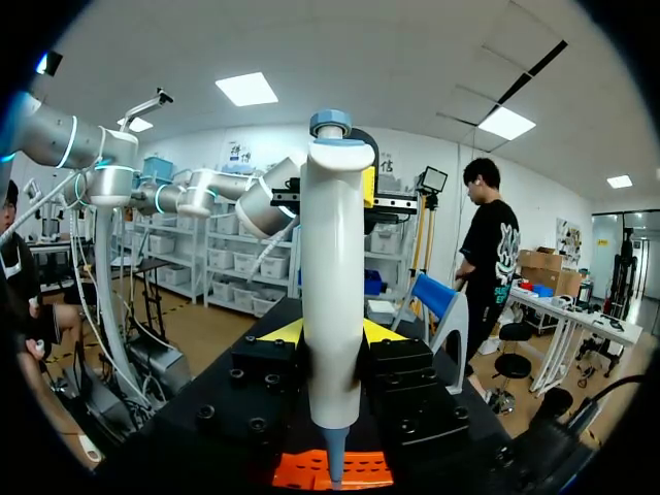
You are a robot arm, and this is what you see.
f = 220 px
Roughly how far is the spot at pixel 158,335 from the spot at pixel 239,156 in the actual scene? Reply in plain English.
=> roughly 257 cm
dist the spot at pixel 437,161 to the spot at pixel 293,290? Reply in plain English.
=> Straight line: 250 cm.
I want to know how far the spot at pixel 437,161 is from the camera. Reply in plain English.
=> Around 262 cm.
